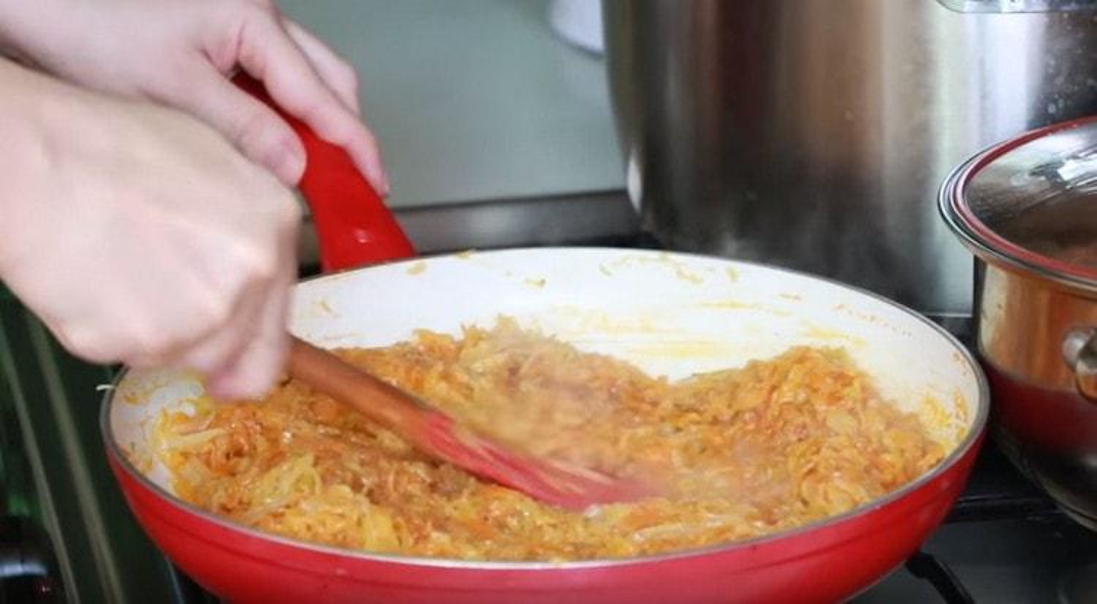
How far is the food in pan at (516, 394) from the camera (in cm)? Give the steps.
Edges: (154, 438), (943, 443)
Real span: about 27.2 cm
Span in pixels = sqrt((943 - 154)^2 + (443 - 438)^2) = 789 px
Focal length: about 2940 px
Depth = focal length * real span / span in pixels = 2940 * 27.2 / 789 = 101.4 cm
